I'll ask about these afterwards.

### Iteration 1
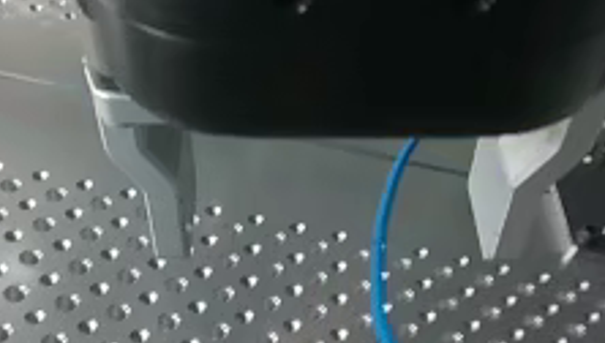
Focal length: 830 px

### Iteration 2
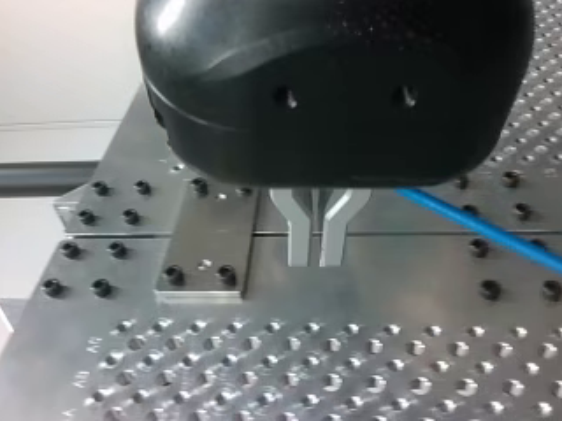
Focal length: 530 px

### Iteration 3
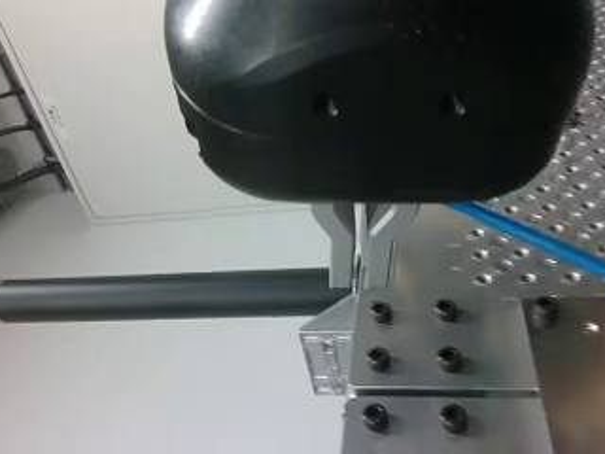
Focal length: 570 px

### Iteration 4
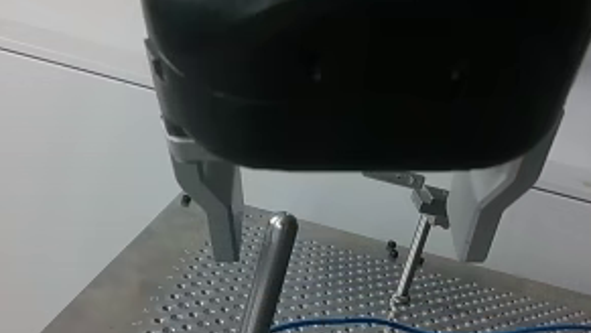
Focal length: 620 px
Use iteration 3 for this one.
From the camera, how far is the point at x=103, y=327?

Roughly 1.392 metres from the viewpoint.

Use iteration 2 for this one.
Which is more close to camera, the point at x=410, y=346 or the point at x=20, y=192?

The point at x=410, y=346 is the nearer one.

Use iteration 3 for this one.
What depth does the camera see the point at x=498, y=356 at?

0.240 metres.

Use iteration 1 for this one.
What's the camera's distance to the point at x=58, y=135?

The depth is 0.397 metres.

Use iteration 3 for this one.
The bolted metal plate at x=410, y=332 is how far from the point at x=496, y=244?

~0.080 metres

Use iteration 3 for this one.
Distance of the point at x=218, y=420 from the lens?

Its depth is about 1.104 metres.

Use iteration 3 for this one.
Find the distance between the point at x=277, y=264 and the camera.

The camera is 1.453 metres from the point at x=277, y=264.

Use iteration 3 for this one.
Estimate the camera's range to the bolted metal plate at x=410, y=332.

I'd say 0.261 metres.

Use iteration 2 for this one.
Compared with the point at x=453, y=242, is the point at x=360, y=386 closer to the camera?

yes

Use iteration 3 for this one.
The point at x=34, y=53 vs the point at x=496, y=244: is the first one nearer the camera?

no

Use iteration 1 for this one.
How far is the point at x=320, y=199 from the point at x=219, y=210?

Best guess: 0.052 metres.

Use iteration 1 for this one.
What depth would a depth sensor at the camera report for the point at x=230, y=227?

Roughly 0.375 metres from the viewpoint.

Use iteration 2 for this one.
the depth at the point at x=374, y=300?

The point at x=374, y=300 sits about 0.281 metres away.

